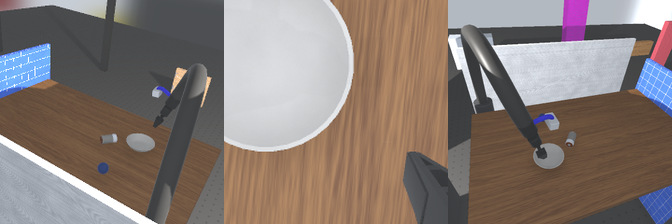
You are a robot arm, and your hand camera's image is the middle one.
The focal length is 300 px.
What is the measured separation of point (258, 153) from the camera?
0.221 meters

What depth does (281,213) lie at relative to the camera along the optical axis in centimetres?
22.6

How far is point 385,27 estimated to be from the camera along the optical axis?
0.711 feet

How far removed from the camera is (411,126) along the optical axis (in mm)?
224

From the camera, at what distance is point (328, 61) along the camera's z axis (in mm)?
207

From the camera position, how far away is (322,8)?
0.192 m

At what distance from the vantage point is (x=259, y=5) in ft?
0.663
